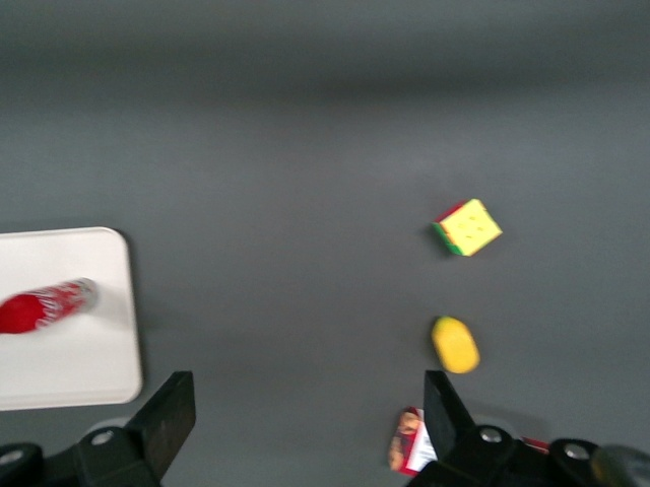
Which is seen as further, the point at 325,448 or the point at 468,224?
the point at 325,448

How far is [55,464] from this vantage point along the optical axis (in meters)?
0.097

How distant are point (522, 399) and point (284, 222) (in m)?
0.439

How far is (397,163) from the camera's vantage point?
559 millimetres

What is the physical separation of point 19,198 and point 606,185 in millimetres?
851

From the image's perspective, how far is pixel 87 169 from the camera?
0.564 m

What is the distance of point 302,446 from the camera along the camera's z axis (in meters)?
0.586

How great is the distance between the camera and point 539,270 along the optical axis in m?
0.566

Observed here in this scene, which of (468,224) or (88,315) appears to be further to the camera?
(88,315)

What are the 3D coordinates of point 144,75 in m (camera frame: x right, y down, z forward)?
(-0.263, -0.241, 0.553)

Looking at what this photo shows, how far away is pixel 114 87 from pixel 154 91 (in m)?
0.059

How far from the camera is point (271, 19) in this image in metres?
0.549

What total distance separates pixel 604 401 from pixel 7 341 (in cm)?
89.4

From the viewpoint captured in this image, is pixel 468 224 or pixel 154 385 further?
pixel 154 385

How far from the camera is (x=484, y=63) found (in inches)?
21.65

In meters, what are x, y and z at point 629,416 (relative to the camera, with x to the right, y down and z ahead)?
(0.446, 0.257, 0.577)

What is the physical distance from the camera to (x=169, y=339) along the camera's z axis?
57.9 centimetres

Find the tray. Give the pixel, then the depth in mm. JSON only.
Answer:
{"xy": [81, 355], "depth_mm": 582}
